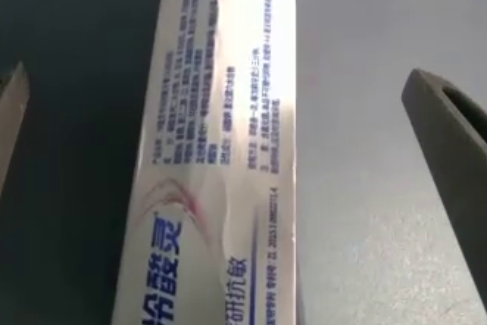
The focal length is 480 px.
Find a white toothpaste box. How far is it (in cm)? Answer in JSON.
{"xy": [205, 293], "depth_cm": 10.4}
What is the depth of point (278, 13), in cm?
13.6
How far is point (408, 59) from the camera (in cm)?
19.6
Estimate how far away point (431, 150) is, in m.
0.113
